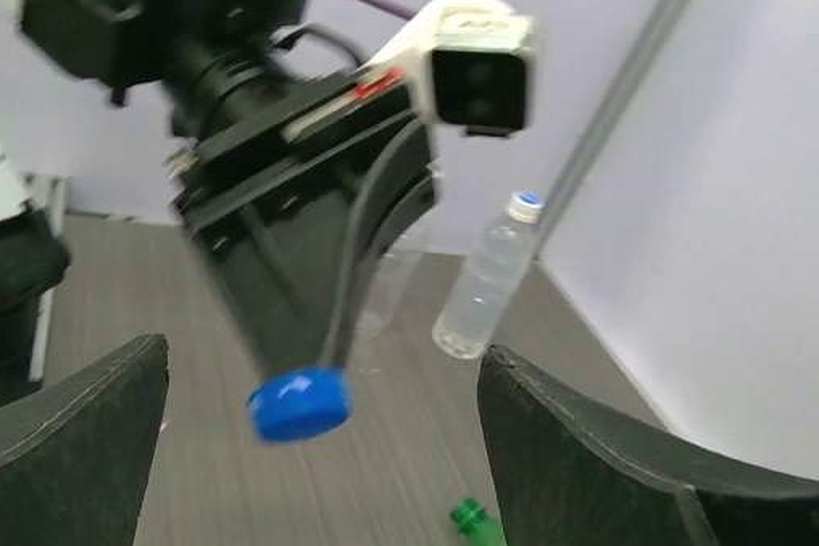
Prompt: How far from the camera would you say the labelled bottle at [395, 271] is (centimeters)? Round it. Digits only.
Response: 75

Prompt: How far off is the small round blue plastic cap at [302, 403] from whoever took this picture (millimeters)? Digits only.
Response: 182

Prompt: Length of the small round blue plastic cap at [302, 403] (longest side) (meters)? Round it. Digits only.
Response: 0.03

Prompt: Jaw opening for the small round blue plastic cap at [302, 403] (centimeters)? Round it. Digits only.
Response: 2

